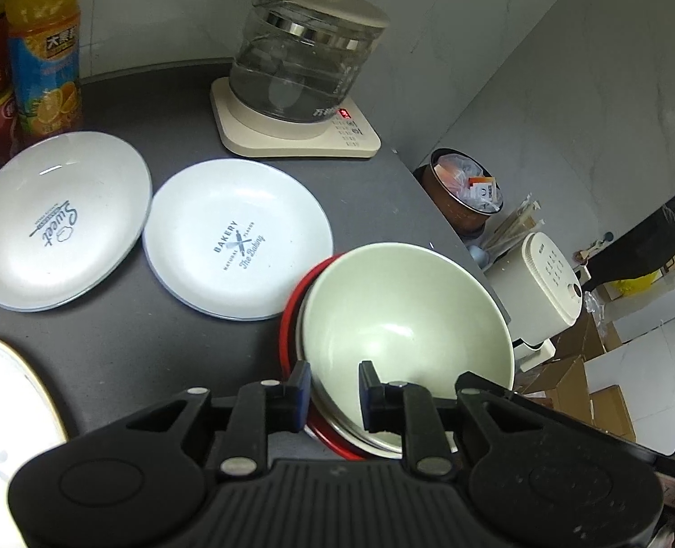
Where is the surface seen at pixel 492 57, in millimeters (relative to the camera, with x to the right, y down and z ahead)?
(412, -581, 684)

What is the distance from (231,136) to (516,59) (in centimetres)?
83.5

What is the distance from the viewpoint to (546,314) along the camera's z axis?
1.739ft

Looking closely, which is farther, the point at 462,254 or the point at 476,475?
the point at 462,254

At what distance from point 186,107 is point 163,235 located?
0.221 m

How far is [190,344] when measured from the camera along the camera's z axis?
0.808ft

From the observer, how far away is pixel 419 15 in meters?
0.471

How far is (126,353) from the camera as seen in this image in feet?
0.718

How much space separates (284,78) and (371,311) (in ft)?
0.816

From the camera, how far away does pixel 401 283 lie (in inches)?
9.77

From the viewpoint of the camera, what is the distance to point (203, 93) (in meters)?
0.392

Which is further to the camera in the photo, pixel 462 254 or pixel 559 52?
pixel 559 52

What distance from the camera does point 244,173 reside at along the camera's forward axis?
318mm

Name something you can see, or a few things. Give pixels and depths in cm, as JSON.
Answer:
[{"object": "red bowl", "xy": [290, 322], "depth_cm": 20.6}, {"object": "pale bowl", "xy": [408, 322], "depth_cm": 25.8}]

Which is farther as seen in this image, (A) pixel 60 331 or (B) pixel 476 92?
(B) pixel 476 92

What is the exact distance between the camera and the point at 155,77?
0.332 m

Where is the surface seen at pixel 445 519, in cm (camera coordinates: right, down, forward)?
(1.8, 4.0, 4.2)

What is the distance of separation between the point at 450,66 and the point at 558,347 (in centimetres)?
92.7
